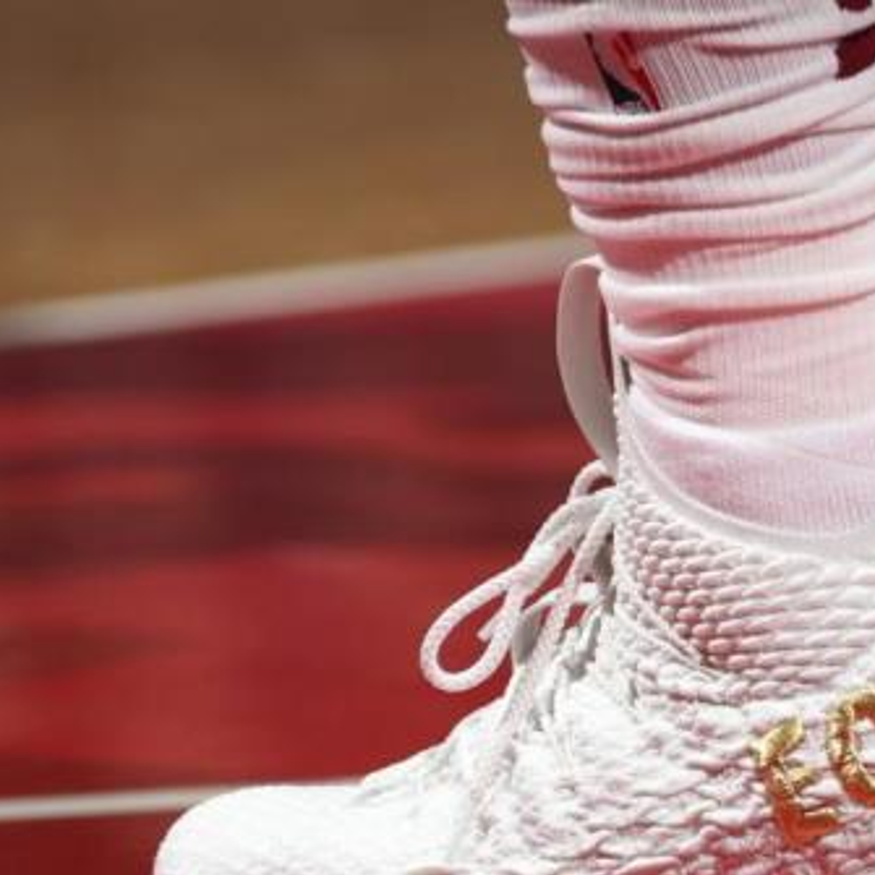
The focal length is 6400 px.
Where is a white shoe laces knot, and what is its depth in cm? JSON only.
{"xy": [531, 591], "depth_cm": 206.5}
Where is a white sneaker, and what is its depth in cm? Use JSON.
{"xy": [716, 790], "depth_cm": 199.1}
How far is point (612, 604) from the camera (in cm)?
205.1
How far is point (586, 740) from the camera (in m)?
2.015
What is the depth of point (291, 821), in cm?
207.2
